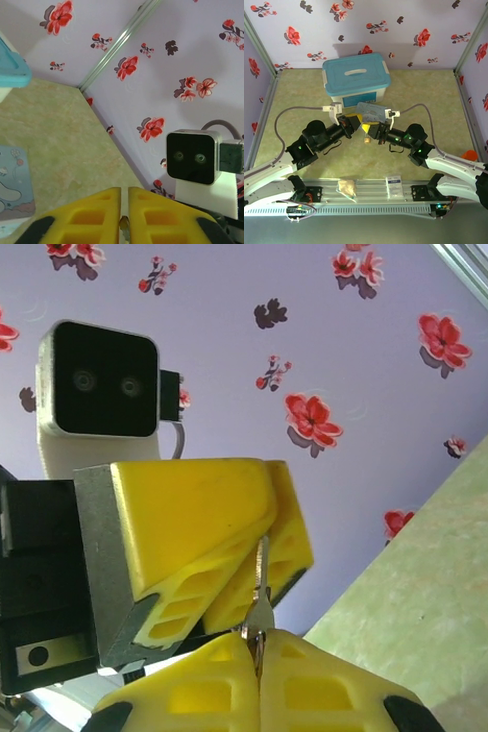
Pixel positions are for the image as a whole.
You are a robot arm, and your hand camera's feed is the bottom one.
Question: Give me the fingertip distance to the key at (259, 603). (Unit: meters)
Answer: About 0.011 m.

